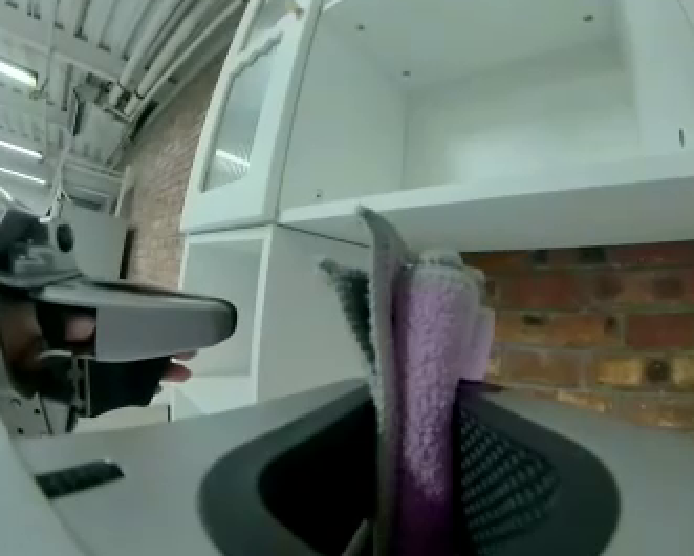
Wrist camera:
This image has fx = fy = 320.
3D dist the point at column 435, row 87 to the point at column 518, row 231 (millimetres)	375
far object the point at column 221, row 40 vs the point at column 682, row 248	point at column 221, row 40
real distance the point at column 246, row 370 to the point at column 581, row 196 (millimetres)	638
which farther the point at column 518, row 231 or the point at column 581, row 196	point at column 518, row 231
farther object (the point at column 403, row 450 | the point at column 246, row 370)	point at column 246, row 370
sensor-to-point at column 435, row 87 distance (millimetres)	501
